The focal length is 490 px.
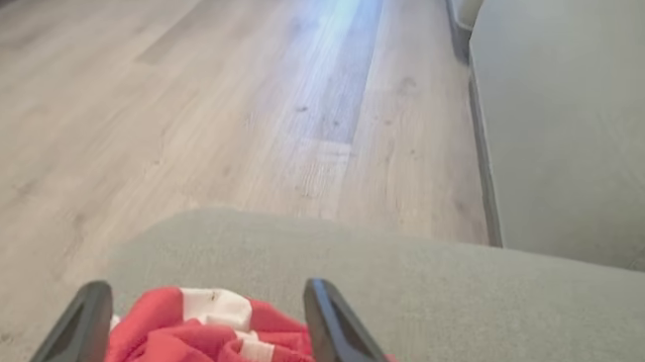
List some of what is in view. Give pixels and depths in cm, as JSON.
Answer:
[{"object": "wooden floor", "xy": [66, 78], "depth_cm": 139.7}]

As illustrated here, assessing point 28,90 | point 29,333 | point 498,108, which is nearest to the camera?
point 29,333

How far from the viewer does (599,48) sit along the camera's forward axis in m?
0.865

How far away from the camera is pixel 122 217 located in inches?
36.69

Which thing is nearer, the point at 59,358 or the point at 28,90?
the point at 59,358

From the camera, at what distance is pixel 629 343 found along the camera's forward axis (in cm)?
33.5

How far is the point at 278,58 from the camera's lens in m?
1.642

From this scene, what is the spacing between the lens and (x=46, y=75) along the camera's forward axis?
4.612 feet

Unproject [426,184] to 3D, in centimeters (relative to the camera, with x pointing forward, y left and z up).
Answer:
(115.4, -22.0, -1.2)

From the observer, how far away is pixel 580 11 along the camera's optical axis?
3.318 ft

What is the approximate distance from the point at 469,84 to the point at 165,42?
3.192 feet

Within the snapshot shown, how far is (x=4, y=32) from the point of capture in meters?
1.665

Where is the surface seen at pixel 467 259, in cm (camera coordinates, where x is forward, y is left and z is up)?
(39.3, -10.6, -6.1)

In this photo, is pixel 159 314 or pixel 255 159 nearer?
pixel 159 314

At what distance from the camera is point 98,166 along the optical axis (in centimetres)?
105.6

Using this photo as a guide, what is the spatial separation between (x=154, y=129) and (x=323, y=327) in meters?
1.219

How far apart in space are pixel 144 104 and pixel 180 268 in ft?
3.548

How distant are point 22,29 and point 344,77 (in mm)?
1195
